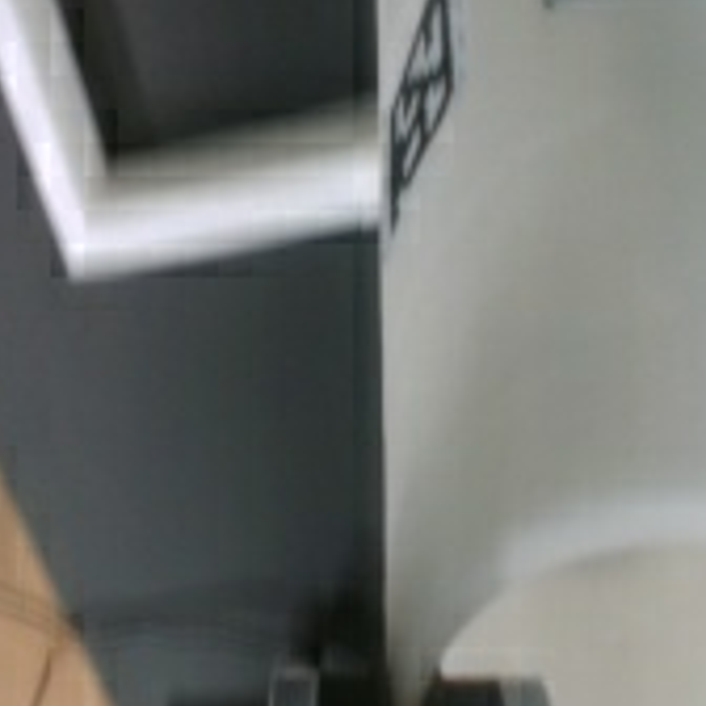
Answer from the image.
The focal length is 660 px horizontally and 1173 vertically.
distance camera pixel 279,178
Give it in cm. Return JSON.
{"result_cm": 34.9}
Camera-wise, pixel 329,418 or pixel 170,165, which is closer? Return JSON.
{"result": "pixel 170,165"}
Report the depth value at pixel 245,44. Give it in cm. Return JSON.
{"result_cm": 35.5}
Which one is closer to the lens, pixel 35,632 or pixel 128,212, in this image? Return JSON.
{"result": "pixel 128,212"}
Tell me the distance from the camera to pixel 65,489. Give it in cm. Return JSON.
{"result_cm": 52.0}
